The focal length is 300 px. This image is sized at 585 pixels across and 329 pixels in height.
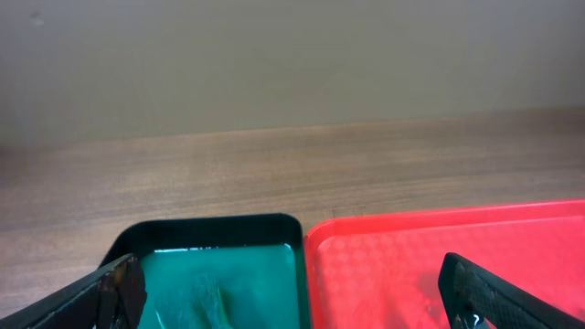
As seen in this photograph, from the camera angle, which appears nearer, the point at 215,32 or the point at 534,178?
the point at 534,178

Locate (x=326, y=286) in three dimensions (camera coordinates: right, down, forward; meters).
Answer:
(0.032, 0.116, 0.282)

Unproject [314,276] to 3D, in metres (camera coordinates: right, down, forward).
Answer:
(0.021, 0.109, 0.291)

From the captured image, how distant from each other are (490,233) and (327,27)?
40.7cm

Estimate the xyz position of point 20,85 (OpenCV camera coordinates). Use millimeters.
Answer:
(-487, -142, 523)

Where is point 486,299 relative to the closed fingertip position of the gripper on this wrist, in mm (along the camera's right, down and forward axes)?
(50, 0, -21)

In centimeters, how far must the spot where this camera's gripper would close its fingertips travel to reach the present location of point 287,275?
21.2

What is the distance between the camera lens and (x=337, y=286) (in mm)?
282

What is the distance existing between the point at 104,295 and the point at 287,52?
524mm

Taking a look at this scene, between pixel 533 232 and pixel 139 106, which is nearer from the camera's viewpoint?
pixel 533 232

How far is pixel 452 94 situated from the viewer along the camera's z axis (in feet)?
2.015

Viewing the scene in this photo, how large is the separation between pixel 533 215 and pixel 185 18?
0.575 metres

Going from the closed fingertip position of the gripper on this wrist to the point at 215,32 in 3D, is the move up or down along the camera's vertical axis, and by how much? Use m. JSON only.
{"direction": "up", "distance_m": 0.263}

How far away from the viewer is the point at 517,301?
0.216 feet

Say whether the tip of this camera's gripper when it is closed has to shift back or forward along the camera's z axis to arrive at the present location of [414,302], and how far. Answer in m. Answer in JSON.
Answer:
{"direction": "forward", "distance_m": 0.168}

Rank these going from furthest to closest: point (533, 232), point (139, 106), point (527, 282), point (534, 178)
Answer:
point (139, 106) → point (534, 178) → point (533, 232) → point (527, 282)

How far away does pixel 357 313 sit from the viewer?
25.8 cm

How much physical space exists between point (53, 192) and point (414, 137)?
0.604 m

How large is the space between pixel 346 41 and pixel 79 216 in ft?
1.651

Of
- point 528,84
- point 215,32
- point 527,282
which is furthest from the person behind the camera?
point 528,84

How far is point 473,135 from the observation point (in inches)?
21.61

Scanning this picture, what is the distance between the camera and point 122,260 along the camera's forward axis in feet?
0.277

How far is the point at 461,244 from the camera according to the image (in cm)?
31.9

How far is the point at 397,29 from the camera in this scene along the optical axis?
53.7 cm

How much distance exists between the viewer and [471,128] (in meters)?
0.572

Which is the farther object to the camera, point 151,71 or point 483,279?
point 151,71

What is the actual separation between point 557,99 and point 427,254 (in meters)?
0.601
